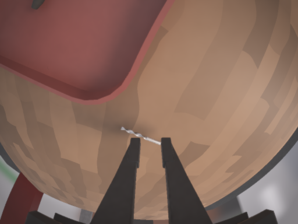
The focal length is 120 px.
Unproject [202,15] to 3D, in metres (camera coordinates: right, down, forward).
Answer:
(0.042, -0.075, 0.070)

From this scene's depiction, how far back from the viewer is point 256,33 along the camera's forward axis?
0.230ft

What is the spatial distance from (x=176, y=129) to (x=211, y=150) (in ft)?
0.23

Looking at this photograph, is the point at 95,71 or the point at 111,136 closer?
the point at 95,71

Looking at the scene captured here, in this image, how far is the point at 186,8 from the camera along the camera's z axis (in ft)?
0.22

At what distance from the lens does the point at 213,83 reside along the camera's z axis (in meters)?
0.10

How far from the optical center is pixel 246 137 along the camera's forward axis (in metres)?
0.14

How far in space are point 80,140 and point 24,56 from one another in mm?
122

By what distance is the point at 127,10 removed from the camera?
0.07m

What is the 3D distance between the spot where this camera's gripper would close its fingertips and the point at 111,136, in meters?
0.04

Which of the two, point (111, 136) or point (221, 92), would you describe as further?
point (111, 136)

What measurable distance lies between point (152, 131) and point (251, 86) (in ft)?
0.40

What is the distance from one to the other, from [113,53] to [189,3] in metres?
0.07

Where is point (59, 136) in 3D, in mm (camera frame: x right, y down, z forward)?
(-122, 33, 136)

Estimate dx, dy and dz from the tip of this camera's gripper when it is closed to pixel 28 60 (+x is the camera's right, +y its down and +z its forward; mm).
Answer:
(-127, -82, -45)

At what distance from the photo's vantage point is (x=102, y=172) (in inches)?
7.10

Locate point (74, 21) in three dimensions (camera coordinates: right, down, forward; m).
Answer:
(-0.059, -0.071, 0.067)

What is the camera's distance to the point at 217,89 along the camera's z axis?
104 millimetres

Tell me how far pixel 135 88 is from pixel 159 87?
2.0cm

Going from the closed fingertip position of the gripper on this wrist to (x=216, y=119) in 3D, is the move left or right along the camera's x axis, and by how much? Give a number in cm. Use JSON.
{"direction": "right", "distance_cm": 7.3}

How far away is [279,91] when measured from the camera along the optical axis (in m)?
0.10

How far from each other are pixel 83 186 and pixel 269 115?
387 millimetres

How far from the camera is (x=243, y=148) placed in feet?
0.52
